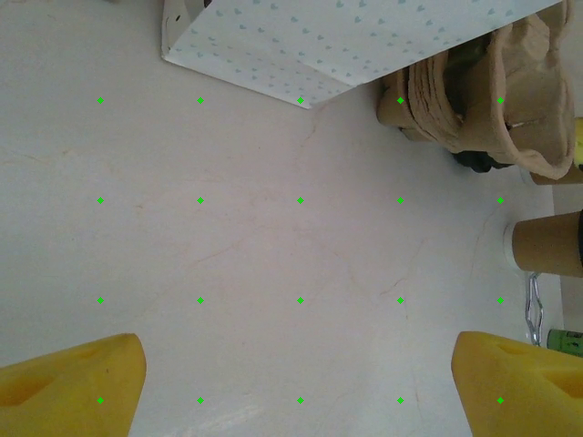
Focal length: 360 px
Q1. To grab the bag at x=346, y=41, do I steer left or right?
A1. Right.

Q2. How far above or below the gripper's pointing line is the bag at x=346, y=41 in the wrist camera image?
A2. 7.4 centimetres up.

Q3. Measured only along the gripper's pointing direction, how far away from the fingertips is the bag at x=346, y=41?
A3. ~13.5 centimetres.

